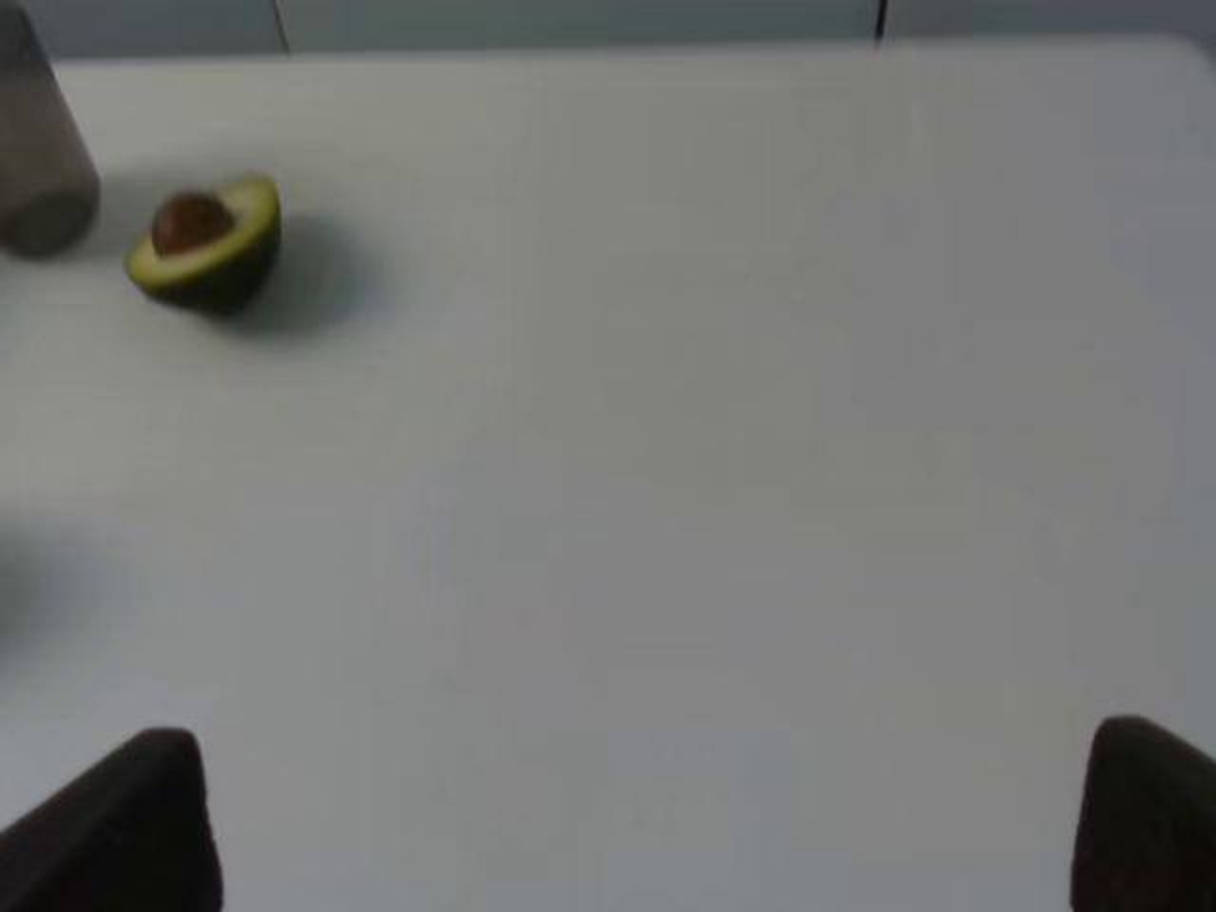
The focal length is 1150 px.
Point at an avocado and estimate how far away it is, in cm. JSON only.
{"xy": [204, 240], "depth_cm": 44.6}
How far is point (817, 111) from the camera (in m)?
0.549
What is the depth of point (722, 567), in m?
0.407
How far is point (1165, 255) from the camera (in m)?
0.489
